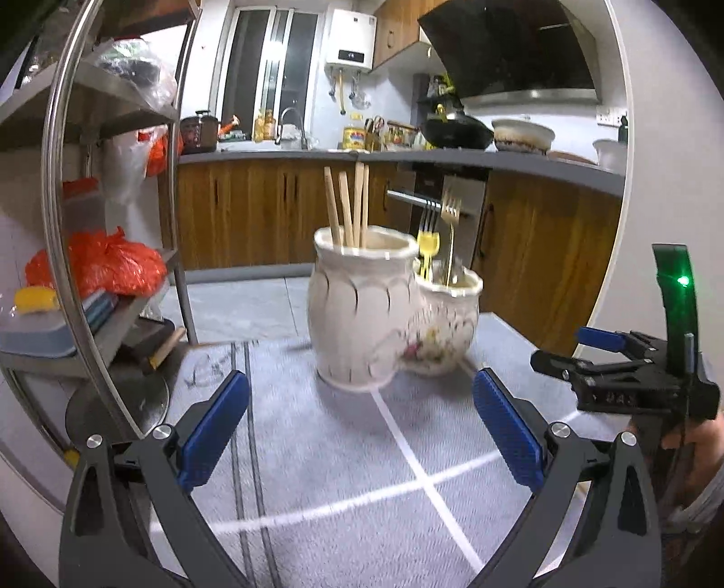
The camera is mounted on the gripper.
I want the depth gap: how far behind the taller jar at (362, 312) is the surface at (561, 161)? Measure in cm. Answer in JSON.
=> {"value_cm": 19.7}
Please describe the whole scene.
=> This is a kitchen with wooden cabinets, a dark countertop and a black range hood, with a metal shelf of bags and containers on the left. In front, two joined-looking cream jars stand on a grey cloth with white lines, one with wooden chopsticks and the other with forks. A second gripper, held by a hand, comes in from the right.
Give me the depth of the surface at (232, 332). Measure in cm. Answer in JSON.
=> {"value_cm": 116.6}
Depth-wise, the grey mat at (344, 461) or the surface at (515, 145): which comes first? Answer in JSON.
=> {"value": "grey mat at (344, 461)"}
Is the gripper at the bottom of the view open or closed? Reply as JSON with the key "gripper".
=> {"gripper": "open"}
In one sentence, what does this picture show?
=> A gripper with blue pads faces two pale ceramic jars holding chopsticks and forks on a grey mat in a kitchen.
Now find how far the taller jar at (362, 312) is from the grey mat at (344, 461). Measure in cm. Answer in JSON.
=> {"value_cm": 11.3}
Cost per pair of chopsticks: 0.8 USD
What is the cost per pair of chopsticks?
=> The cost is 0.8 USD per pair.
